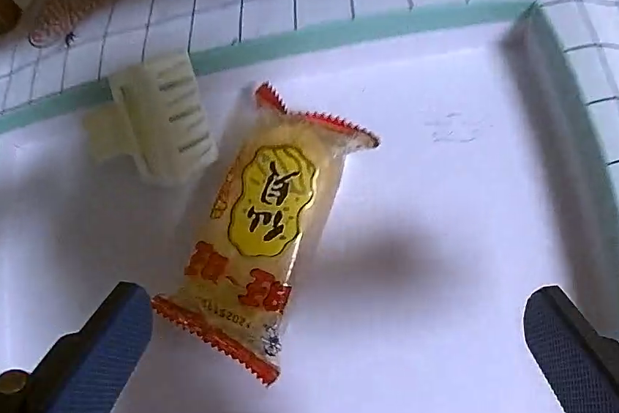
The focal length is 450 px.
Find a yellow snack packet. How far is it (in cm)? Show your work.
Pixel: (279, 188)
Endpoints: (211, 345), (322, 114)
Size in pixels = sqrt((322 - 211)^2 + (345 - 114)^2) = 256 px
Real size: about 9.7 cm
Distance from the camera = focal length * real size / size in pixels = 450 * 9.7 / 256 = 17.1 cm
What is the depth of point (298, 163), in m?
0.159
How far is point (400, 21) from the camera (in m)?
0.180
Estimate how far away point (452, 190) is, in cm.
17.5
